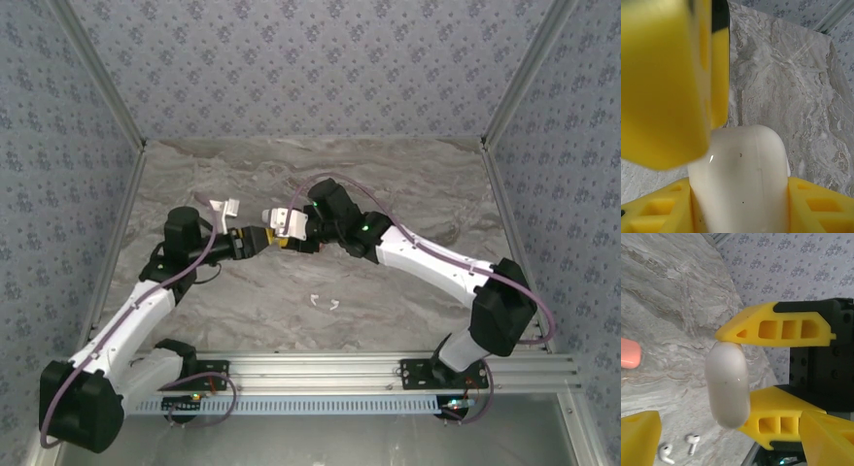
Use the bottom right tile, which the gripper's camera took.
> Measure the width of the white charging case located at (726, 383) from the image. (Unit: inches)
0.8
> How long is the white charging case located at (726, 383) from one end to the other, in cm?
4.3
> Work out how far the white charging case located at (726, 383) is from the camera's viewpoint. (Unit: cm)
8.6
